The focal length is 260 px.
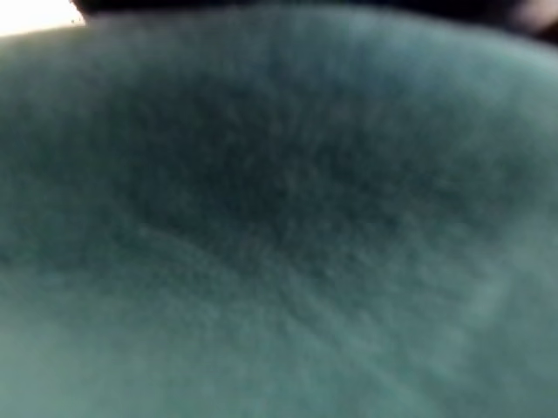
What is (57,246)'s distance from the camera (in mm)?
55

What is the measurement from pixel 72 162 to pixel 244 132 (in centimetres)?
3.5

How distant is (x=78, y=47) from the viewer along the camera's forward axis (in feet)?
0.160

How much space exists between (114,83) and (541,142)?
79mm

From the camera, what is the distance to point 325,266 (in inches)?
2.00

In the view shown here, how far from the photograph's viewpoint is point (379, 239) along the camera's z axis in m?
0.050

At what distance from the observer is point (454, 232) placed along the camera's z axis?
51mm

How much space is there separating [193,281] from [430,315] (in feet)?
0.150

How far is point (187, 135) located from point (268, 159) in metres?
0.016

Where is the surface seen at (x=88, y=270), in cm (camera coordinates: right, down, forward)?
(-4.1, 1.1, 5.6)

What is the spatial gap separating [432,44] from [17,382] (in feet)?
0.291

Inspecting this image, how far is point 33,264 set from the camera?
5.3cm

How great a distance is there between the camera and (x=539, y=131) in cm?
4.6

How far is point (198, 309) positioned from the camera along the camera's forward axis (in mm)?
51

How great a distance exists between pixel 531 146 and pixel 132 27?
2.99 inches

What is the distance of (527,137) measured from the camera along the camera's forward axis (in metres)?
0.047

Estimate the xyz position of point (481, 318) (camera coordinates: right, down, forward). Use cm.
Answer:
(3.4, 1.8, 4.7)

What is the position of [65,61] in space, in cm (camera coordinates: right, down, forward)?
(-4.1, -2.9, 4.9)
